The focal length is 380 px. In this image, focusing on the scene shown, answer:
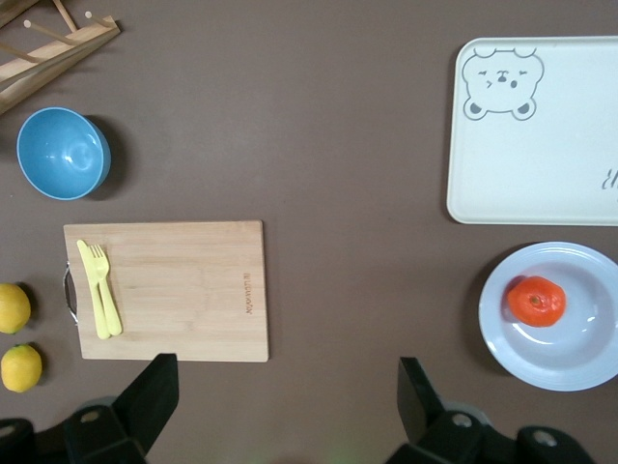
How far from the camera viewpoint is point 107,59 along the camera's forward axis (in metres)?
0.576

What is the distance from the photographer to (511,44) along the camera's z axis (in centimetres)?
53.3

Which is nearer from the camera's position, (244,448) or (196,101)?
(196,101)

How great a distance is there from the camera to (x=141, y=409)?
4.75 inches

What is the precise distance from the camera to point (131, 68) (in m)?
0.575

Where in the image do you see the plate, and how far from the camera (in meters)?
(569, 362), 0.598 meters

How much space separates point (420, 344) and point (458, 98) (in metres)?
0.393

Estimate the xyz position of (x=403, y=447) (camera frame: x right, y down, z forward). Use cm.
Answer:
(2.2, 5.1, 9.0)

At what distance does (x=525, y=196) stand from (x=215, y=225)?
1.583 feet

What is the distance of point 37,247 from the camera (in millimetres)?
635

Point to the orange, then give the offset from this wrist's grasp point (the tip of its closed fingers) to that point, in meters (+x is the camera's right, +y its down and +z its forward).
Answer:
(538, 301), offset (0.349, 0.035, 0.392)

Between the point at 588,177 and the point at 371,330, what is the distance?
1.331 feet

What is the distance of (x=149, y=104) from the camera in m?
0.583

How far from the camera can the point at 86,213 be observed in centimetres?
61.9

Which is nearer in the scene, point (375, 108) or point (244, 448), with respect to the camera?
point (375, 108)

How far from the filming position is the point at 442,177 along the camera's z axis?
22.60 inches

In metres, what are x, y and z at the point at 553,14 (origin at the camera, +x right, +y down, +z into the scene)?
(0.342, -0.312, 0.525)

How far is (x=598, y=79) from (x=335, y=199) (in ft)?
1.355
